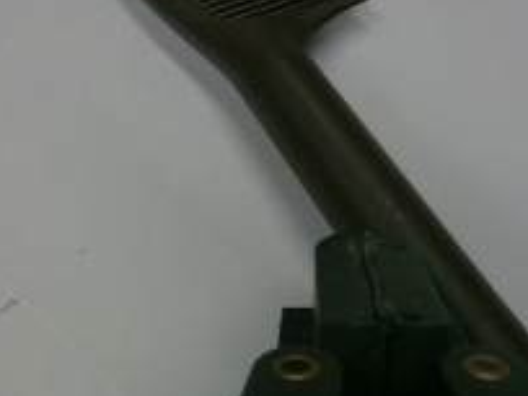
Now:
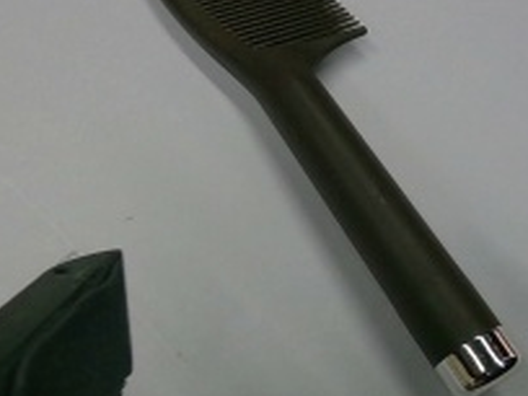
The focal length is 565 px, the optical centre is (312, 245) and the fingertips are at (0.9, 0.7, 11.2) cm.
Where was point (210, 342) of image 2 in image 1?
out of view
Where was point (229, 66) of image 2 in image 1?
[198, 44]
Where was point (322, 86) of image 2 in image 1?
[314, 66]
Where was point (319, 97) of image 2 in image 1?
[311, 79]
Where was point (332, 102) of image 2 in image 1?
[327, 84]
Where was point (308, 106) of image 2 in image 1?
[297, 91]
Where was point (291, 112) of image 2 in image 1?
[275, 98]
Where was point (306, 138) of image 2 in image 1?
[300, 133]
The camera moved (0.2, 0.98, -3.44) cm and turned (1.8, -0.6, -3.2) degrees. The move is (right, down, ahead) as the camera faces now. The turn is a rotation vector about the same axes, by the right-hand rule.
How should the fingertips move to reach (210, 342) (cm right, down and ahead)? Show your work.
Same point in image 1: out of view, so can't triangulate
Estimated depth ~ 14.5 cm
Right of the camera = (x - centre x) * depth / focal length = (210 - 312) * 14.5 / 565 = -2.6 cm
Down from the camera = (y - centre y) * depth / focal length = (342 - 245) * 14.5 / 565 = 2.5 cm
From the fingertips = (right, down, depth) - fingertips = (-2.6, 2.5, 14.5) - (0.9, 0.7, 11.2) = (-3.5, 1.8, 3.3) cm
Would the fingertips close on that exact spot? no
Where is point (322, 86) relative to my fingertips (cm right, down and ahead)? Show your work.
Same point in image 1: (314, 66)
Lens distortion: small
Without the rotation = (314, 66) rotated by (-1.8, 0.6, 3.2) degrees = (329, 86)
Disparity in x = 329 - 322 = 7 px, too small to triangulate
Estimated depth ~ 16.8 cm
Right of the camera = (x - centre x) * depth / focal length = (322 - 312) * 16.8 / 565 = 0.3 cm
Down from the camera = (y - centre y) * depth / focal length = (86 - 245) * 16.8 / 565 = -4.7 cm
From the fingertips = (right, down, depth) - fingertips = (0.3, -4.7, 16.8) - (0.9, 0.7, 11.2) = (-0.6, -5.4, 5.6) cm
Would the fingertips close on that exact spot? no
